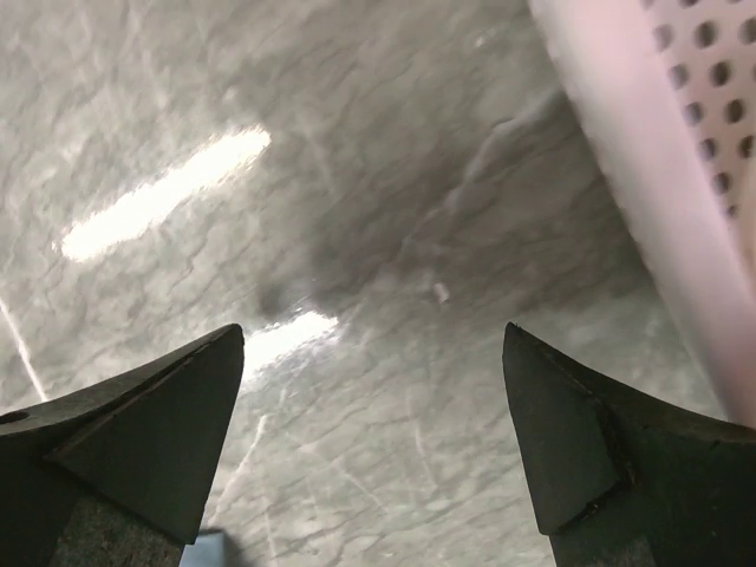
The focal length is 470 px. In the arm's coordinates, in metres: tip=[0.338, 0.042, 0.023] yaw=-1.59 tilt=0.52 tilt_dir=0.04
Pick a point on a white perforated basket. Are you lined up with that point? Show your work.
White perforated basket: at (689, 97)
Going straight down, the gripper lands at: (374, 319)
Error right in the image ≈ 0.089 m
Error up in the image ≈ 0.073 m
Image right, in the arm's axes = (cos(yaw), sin(yaw)) = (cos(-1.59), sin(-1.59)) = (-0.019, -1.000)
Image up, in the arm's axes = (-sin(yaw), cos(yaw)) = (1.000, -0.019)
Move = error right × image right + error up × image up = 0.089 × (-0.019, -1.000) + 0.073 × (1.000, -0.019) = (0.071, -0.090) m
Goal = tip + move = (0.338, 0.042) + (0.071, -0.090) = (0.409, -0.048) m
Length of the move = √(0.071² + (-0.090)²) = 0.115 m
Lined up (within 0.02 m)? 0.115 ≥ 0.02, so no
